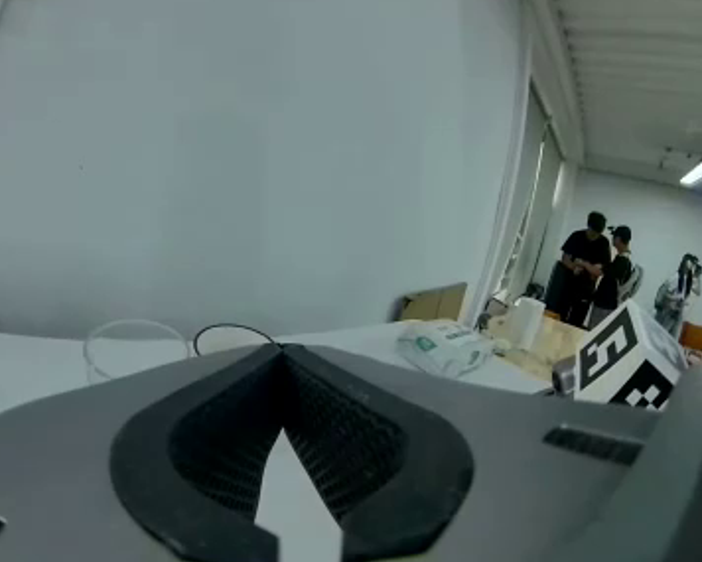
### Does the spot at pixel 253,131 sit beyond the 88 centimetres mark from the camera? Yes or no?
no

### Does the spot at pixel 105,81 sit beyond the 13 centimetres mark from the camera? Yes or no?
yes

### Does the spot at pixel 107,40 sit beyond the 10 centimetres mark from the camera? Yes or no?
yes

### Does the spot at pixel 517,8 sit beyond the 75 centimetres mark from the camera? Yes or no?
yes

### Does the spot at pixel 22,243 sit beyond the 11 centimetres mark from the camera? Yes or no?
yes

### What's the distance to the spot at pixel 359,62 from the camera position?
about 553 millimetres

